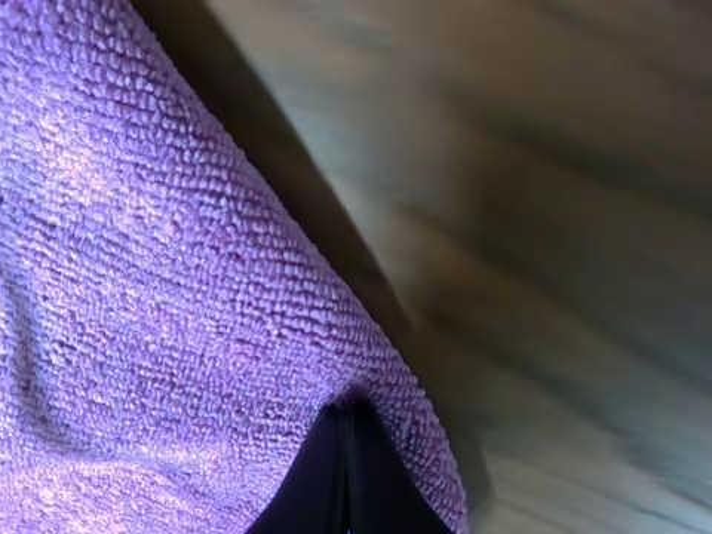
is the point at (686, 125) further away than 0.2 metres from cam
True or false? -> False.
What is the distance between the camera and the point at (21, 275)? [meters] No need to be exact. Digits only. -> 0.09
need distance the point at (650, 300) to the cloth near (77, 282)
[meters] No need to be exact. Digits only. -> 0.10
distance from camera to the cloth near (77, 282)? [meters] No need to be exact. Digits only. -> 0.09
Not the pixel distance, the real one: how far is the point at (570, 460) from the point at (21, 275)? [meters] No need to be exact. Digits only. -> 0.11
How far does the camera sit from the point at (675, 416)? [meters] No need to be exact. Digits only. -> 0.09
